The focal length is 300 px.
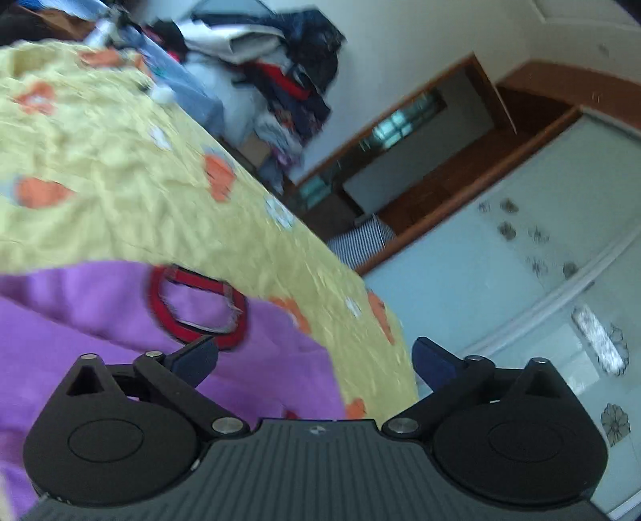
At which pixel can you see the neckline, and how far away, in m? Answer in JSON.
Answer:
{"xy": [196, 308], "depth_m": 0.333}

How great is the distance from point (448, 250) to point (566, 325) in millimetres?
715

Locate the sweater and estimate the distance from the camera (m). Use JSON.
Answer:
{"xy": [119, 320], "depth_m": 0.238}

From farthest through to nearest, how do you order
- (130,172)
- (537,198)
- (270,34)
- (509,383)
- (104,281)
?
(270,34) → (537,198) → (130,172) → (104,281) → (509,383)

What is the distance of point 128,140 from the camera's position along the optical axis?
37.2 centimetres

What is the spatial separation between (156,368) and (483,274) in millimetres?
1277

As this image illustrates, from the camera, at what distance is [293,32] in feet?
4.382

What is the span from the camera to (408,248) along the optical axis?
61.30 inches

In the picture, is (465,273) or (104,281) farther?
(465,273)

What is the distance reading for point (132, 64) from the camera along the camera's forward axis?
48.4 centimetres

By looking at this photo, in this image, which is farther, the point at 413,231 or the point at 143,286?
the point at 413,231

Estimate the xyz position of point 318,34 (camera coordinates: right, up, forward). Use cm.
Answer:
(0.7, 149.6, 147.3)

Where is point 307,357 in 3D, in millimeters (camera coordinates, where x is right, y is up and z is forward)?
(-14, -134, 439)

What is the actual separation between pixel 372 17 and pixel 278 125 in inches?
44.87

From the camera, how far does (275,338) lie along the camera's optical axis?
412 millimetres

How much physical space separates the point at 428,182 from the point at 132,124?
2586 mm

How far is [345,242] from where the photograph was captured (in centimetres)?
210.5

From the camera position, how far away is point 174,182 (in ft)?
1.398

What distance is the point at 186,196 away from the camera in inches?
17.20
